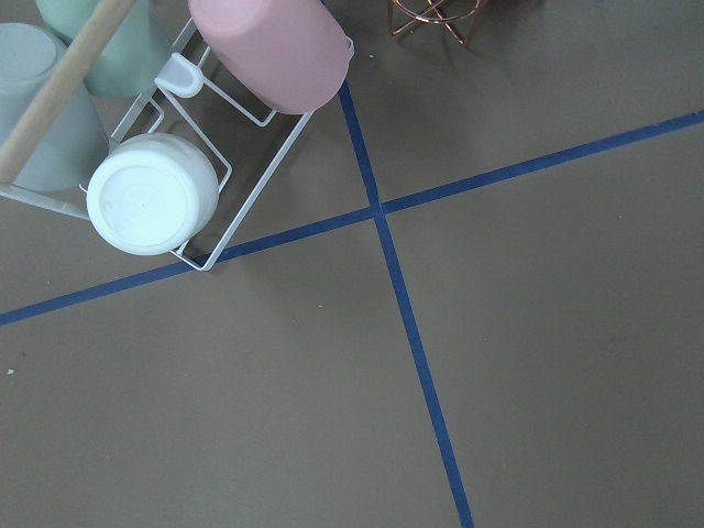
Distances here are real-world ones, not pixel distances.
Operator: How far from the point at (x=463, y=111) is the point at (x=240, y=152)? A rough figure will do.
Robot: 189 millimeters
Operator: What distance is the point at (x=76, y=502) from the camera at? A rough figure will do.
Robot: 432 millimeters
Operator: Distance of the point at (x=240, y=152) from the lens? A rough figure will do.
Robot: 432 millimeters
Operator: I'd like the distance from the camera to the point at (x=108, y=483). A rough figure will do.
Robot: 431 millimeters
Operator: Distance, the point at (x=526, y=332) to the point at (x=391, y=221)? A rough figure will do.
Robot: 141 millimeters
